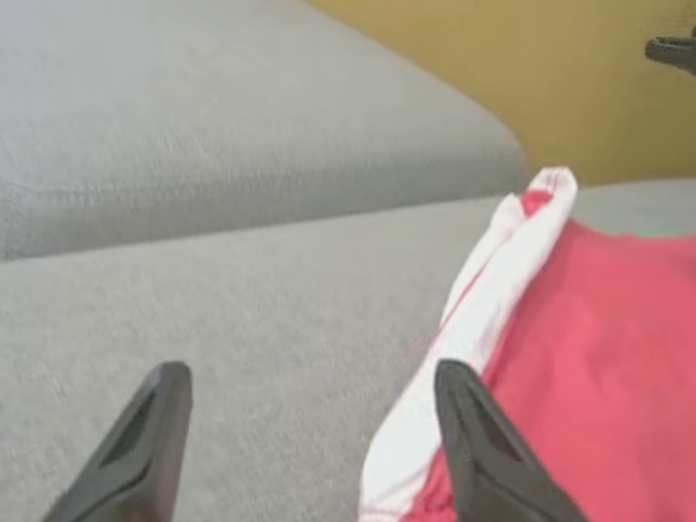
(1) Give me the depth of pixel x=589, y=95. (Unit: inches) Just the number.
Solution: 27.3
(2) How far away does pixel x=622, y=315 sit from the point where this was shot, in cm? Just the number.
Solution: 27.9
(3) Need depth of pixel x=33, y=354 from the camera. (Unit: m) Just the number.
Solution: 0.219
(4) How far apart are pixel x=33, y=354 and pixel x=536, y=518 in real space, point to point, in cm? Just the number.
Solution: 20.1
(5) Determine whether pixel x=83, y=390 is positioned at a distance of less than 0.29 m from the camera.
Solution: Yes
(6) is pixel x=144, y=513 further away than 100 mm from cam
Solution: No
